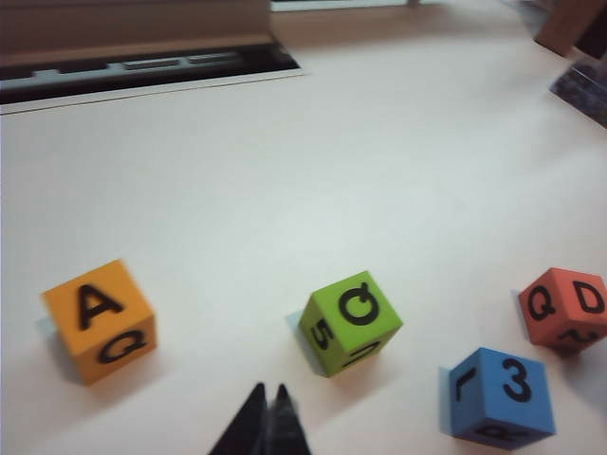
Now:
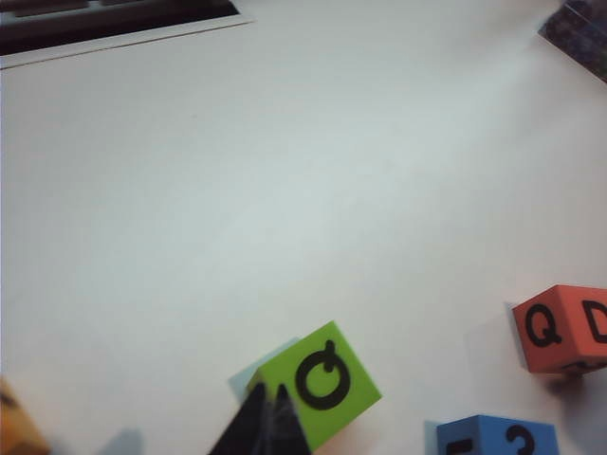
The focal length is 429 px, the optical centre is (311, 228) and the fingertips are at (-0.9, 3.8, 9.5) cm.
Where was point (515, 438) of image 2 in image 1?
[510, 367]
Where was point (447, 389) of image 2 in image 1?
[459, 346]
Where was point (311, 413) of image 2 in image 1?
[350, 326]
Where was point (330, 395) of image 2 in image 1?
[364, 317]
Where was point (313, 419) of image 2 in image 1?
[351, 330]
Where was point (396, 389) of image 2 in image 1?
[417, 338]
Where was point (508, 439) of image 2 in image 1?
[505, 367]
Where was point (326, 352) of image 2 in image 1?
[361, 289]
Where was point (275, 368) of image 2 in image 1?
[323, 295]
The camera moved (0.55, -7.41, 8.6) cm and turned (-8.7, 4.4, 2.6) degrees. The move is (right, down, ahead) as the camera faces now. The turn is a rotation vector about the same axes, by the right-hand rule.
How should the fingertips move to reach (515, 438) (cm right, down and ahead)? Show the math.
Match in image 1: (510, 367)
Lens distortion: small
With the camera's turn undone = (510, 367) rotated by (8.7, -4.4, -2.6) degrees = (470, 287)
Shift in y = 287 - 438 = -151 px
Pixels from centre = 287 - 228 = 59 px
Depth = (focal length * move down - pixels from centre * move ahead) / shift = (429 * (-7.41) - 59 * 8.6) / (-151) = (-3178.89 - 507.4) / (-151) = -3686.29 / (-151) = 24.4 cm
Right of the camera ≈ 11.5 cm
Down from the camera ≈ 11.8 cm
From the fingertips = (right, down, depth) - fingertips = (11.5, 11.8, 24.4) - (-0.9, 3.8, 9.5) = (12.4, 8.0, 14.9) cm
Between the fingers? no
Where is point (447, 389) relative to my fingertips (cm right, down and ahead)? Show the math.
Match in image 1: (459, 346)
Lens distortion: small
With the camera's turn undone = (459, 346) rotated by (8.7, -4.4, -2.6) degrees = (423, 271)
Shift in y = 271 - 389 = -118 px
Pixels from centre = 271 - 228 = 43 px
Depth = (focal length * move down - pixels from centre * move ahead) / shift = (429 * (-7.41) - 43 * 8.6) / (-118) = (-3178.89 - 369.8) / (-118) = -3548.69 / (-118) = 30.1 cm
Right of the camera ≈ 9.4 cm
Down from the camera ≈ 11.2 cm
From the fingertips = (right, down, depth) - fingertips = (9.4, 11.2, 30.1) - (-0.9, 3.8, 9.5) = (10.3, 7.4, 20.6) cm
Between the fingers? no
